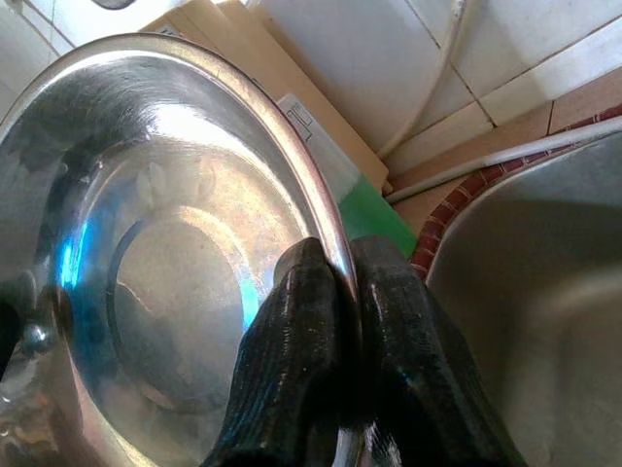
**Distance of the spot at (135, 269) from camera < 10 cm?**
nope

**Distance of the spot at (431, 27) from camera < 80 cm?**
yep

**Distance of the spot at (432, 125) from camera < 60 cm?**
yep

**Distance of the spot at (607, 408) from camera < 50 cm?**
yep

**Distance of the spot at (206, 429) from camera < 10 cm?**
nope

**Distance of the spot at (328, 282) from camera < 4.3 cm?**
nope

